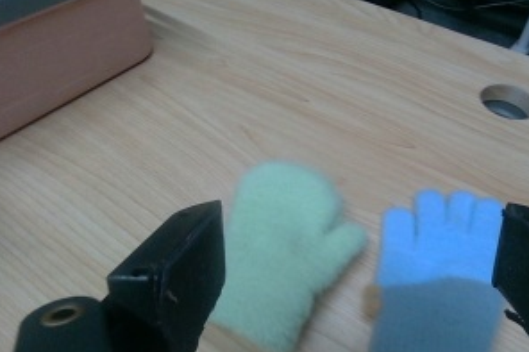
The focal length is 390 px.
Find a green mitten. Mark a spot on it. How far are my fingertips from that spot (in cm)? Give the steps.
Where the fingertips would meet: pixel (351, 231), depth: about 11.2 cm
Green mitten: pixel (288, 240), depth: about 21.7 cm
Ahead = object depth - fingertip depth = 21.7 - 11.2 = 10.5 cm
Right of the fingertips: about -2.7 cm
Down from the fingertips: about 1.1 cm
Distance = sqrt(ahead^2 + right^2 + down^2) = sqrt(10.5^2 + (-2.7)^2 + 1.1^2) = 10.9 cm
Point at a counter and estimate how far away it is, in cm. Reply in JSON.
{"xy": [211, 129], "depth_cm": 30.4}
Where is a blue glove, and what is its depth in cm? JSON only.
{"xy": [433, 281], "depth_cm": 21.5}
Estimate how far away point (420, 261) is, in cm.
22.5
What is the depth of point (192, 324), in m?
0.078
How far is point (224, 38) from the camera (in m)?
0.386
